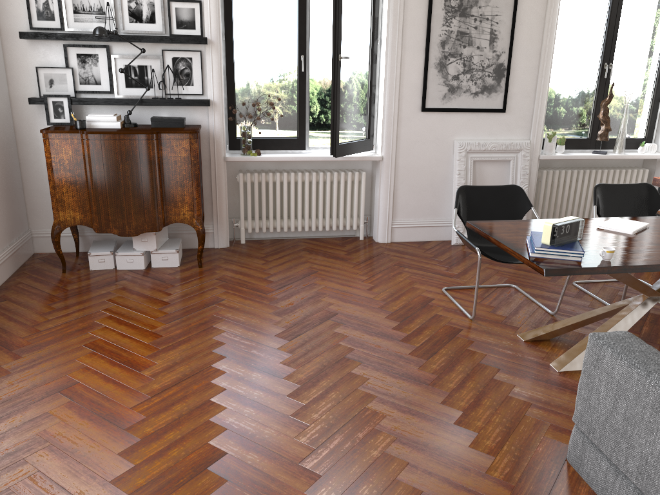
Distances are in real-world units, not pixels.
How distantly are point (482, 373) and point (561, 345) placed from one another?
29.2 inches

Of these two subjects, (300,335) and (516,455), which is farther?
(300,335)

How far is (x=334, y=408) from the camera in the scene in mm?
3008

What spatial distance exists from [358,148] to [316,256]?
1.16 m

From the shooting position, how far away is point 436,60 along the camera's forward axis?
5507 mm

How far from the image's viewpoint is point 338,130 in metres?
5.29

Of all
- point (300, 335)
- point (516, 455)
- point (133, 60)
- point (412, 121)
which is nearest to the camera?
point (516, 455)

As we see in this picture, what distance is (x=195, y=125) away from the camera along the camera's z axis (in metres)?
5.19

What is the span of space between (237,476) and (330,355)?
3.97 ft

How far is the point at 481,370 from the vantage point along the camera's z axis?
3428 mm

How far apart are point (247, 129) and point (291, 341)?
8.31ft

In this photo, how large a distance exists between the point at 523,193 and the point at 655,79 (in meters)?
3.08

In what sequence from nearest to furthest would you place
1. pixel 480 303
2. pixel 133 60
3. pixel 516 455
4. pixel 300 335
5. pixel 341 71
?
pixel 516 455 < pixel 300 335 < pixel 480 303 < pixel 133 60 < pixel 341 71

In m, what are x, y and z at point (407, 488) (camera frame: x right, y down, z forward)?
(0.33, 0.98, 2.44)

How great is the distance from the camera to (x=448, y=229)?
609 centimetres

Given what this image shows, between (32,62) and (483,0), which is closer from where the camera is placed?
(32,62)

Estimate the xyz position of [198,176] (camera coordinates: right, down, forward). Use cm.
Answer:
(-112, -71, 486)

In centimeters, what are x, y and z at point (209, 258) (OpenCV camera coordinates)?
(-113, -2, 539)

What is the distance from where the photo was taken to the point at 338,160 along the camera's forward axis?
19.1 feet

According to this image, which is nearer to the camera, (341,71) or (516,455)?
(516,455)

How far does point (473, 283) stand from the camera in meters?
4.88

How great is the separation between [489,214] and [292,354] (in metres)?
1.97

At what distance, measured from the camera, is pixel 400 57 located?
214 inches
